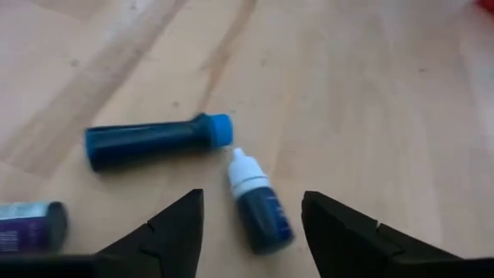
(1) The arm must reach the purple-labelled bottle seen at column 9, row 227, starting from the blue tube; which direction across the image is that, left or right?
Solution: Left
(2) In the camera image, which one lacks the other on its left side: the blue tube or the purple-labelled bottle seen at column 9, row 227?
Solution: The purple-labelled bottle
